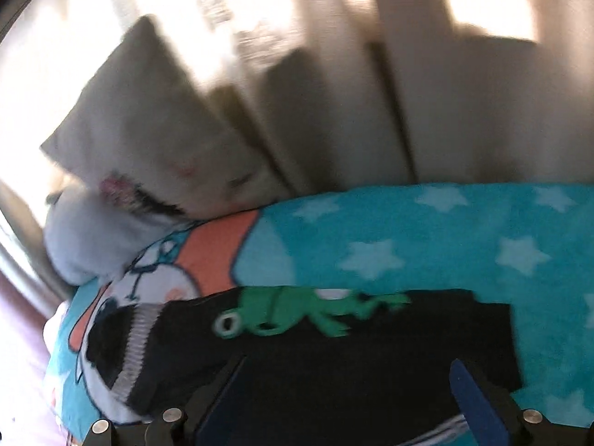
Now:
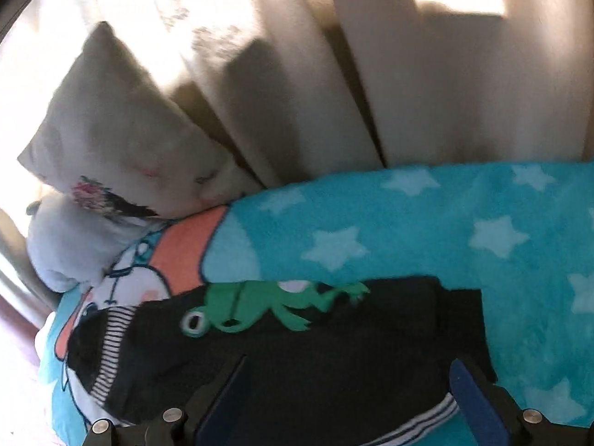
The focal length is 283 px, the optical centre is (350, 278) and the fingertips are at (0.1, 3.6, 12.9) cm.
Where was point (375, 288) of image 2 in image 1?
[415, 299]
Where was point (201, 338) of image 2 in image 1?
[233, 340]
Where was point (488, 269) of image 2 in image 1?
[513, 285]
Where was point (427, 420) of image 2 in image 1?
[462, 420]
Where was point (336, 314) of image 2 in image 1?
[376, 322]
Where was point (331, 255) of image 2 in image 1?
[368, 265]
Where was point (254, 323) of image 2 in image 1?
[290, 327]
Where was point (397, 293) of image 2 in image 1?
[433, 304]
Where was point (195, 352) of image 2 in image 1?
[226, 354]
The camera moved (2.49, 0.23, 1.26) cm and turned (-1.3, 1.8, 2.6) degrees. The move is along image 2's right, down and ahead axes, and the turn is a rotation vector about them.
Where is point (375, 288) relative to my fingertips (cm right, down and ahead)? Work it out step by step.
Match in image 1: (415, 299)
Lens distortion: small
With the camera's turn undone = (415, 299) rotated by (1.3, -1.8, -2.6) degrees = (406, 290)
Shift in x = 406 - 375 = 31 px
Pixels from centre = 406 - 350 = 56 px
Depth = (focal length * move right - pixels from centre * move ahead) / shift = (283 * 2.49 - 56 * 1.26) / 31 = (704.67 - 70.56) / 31 = 634.11 / 31 = 20.5 cm
Right of the camera = (x - centre x) * depth / focal length = (375 - 350) * 20.5 / 283 = 1.8 cm
Down from the camera = (y - centre y) * depth / focal length = (288 - 278) * 20.5 / 283 = 0.7 cm
From the fingertips = (right, down, depth) - fingertips = (1.8, 0.7, 20.5) - (0.1, 3.6, 12.9) = (1.7, -2.9, 7.6) cm
If I closed now, would that point be between the fingertips? no
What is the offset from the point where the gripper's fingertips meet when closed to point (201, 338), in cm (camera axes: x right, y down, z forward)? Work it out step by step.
Match in image 1: (233, 340)
Lens distortion: too large to triangulate
Depth by eye ≈ 23.2 cm
Right of the camera ≈ -13.8 cm
Down from the camera ≈ 5.5 cm
From the fingertips = (right, down, depth) - fingertips = (-13.8, 5.5, 23.2) - (0.1, 3.6, 12.9) = (-13.9, 1.9, 10.3) cm
If I closed now, would that point be between the fingertips? no
